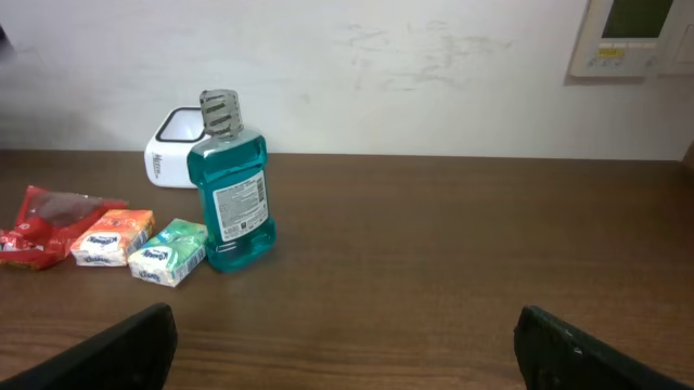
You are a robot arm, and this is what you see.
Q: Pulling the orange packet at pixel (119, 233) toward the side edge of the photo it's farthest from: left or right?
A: Right.
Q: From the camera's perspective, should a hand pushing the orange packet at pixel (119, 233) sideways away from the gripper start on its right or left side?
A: Right.
